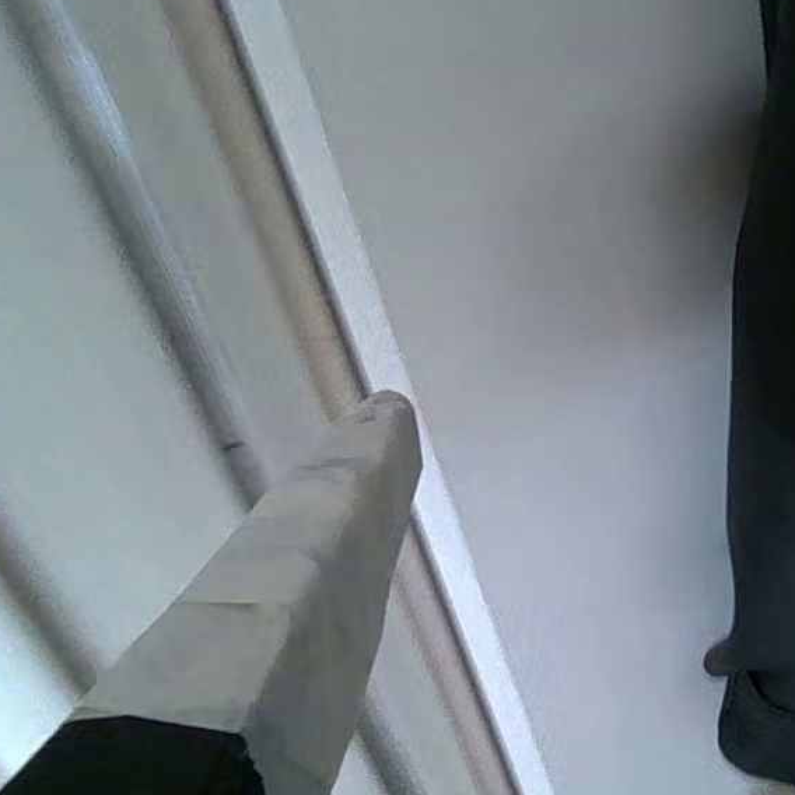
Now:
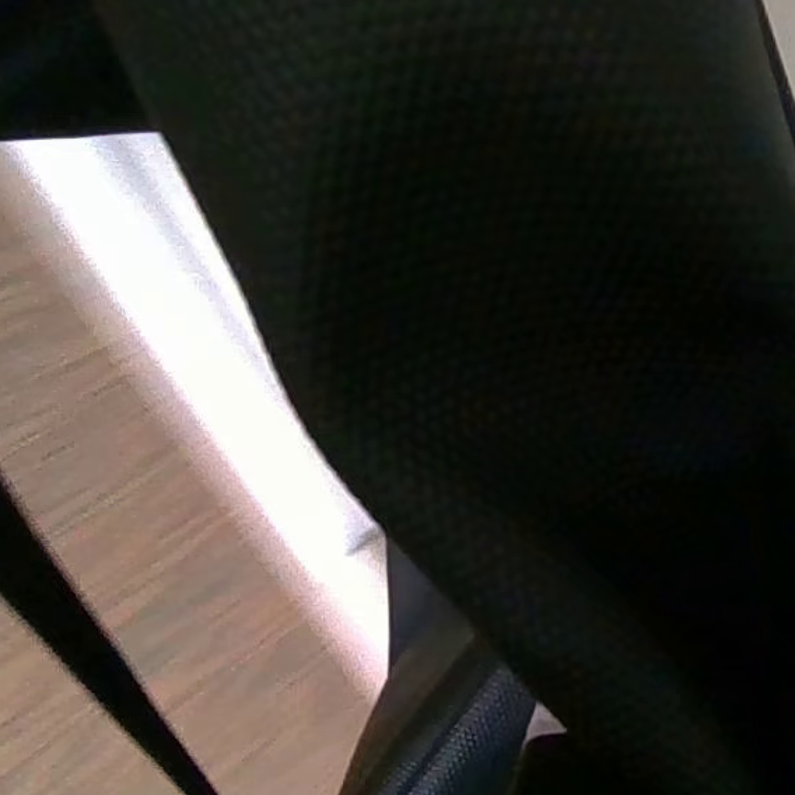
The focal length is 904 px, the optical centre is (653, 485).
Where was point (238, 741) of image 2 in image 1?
out of view
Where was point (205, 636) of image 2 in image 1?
out of view
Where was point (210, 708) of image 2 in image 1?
out of view
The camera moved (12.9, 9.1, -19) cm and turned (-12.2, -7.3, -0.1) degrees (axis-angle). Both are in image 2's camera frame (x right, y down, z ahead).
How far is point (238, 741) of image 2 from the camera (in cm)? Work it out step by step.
In image 1: out of view, so can't triangulate
Depth ≈ 55.9 cm
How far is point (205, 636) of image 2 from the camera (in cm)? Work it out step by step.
In image 1: out of view, so can't triangulate
Depth ≈ 51.2 cm
